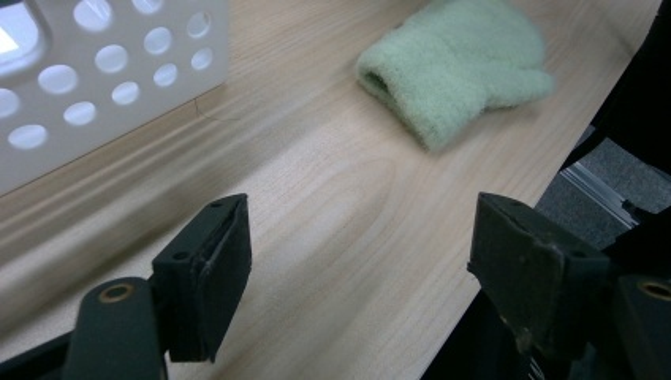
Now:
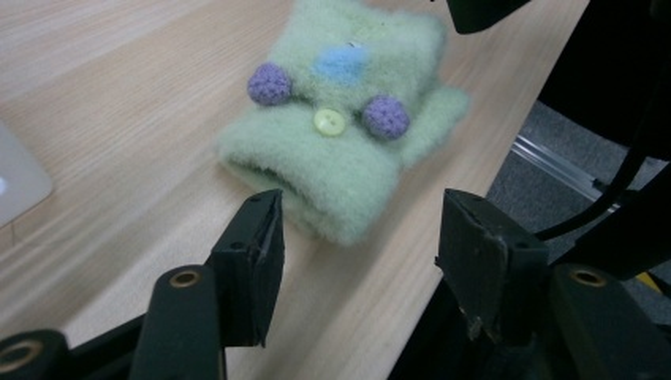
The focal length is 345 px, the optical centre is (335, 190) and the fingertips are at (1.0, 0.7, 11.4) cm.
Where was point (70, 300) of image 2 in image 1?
[243, 164]
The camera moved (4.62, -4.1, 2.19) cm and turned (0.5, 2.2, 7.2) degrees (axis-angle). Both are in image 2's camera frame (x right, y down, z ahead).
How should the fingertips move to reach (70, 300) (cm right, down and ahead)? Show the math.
Same point in image 1: (243, 164)
Lens distortion: small
Without the rotation = (243, 164) rotated by (-0.5, -2.2, -7.2) degrees = (226, 179)
Parallax in x = 226 - 70 = 156 px
Pixels from centre = 226 - 335 = -109 px
Depth = (focal length * move right - pixels from centre * move ahead) / parallax = (345 * 4.62 - (-109) * 2.19) / 156 = (1593.9 - (-238.71)) / 156 = 1832.61 / 156 = 11.7 cm
Right of the camera = (x - centre x) * depth / focal length = (70 - 335) * 11.7 / 345 = -9.0 cm
Down from the camera = (y - centre y) * depth / focal length = (300 - 190) * 11.7 / 345 = 3.7 cm
Offset = (right, down, depth) - fingertips = (-9.0, 3.7, 11.7) - (1.0, 0.7, 11.4) = (-10.0, 3.0, 0.3) cm
Is that point where the fingertips would close? no
